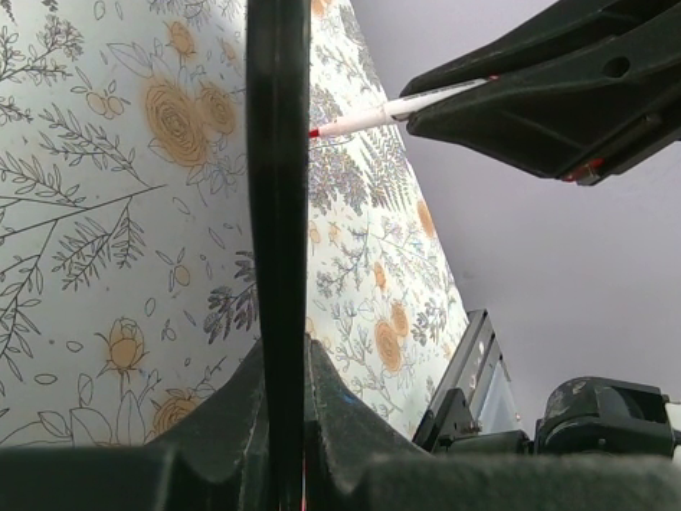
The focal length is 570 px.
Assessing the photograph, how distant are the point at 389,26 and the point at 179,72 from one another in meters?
0.414

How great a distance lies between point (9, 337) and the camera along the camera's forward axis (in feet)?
0.519

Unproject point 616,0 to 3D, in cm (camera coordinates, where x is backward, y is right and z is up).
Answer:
(-23.2, 10.7, 9.9)

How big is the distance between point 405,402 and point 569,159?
210 mm

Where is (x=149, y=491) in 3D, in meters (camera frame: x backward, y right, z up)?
(-0.036, -0.013, -0.016)

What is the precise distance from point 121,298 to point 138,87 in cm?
10.2

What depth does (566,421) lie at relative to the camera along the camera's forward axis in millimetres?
357

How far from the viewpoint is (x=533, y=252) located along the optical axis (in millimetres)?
646

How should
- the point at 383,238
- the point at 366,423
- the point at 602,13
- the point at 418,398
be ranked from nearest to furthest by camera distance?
the point at 366,423
the point at 602,13
the point at 418,398
the point at 383,238

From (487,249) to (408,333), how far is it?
25.1 cm

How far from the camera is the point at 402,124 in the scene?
0.651m

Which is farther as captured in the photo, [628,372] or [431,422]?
[628,372]

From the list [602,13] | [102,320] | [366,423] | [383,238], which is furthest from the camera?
[383,238]

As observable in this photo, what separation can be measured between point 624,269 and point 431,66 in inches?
11.77

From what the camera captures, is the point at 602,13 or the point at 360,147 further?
the point at 360,147

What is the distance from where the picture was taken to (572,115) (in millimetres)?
250

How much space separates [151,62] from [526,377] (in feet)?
1.890

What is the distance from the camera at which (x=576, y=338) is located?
655 millimetres

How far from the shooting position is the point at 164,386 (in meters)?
0.207

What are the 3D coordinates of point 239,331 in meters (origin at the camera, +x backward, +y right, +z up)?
(-0.258, -0.047, -0.035)

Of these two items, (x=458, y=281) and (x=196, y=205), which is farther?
(x=458, y=281)

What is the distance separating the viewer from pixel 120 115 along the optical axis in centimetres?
23.1

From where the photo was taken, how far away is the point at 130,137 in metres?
0.232
